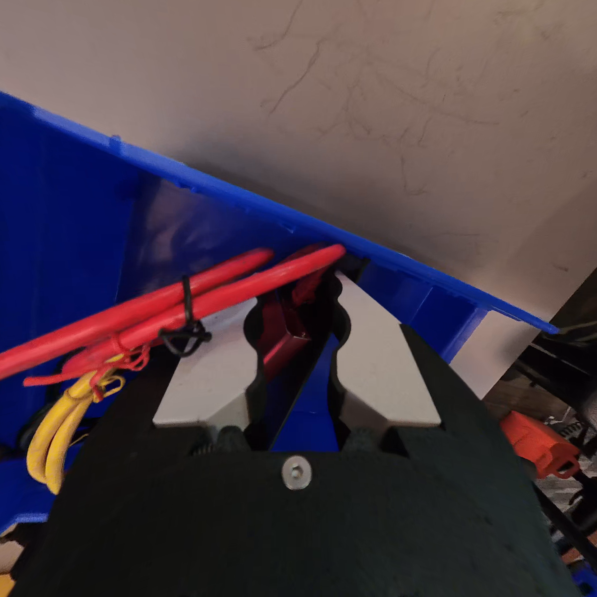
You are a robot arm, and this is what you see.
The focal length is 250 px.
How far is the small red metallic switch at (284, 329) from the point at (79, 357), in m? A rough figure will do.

Looks like 0.09 m.

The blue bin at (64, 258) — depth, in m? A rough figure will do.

It's roughly 0.12 m from the lens.

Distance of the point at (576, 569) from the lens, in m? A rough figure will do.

Approximately 1.34 m.

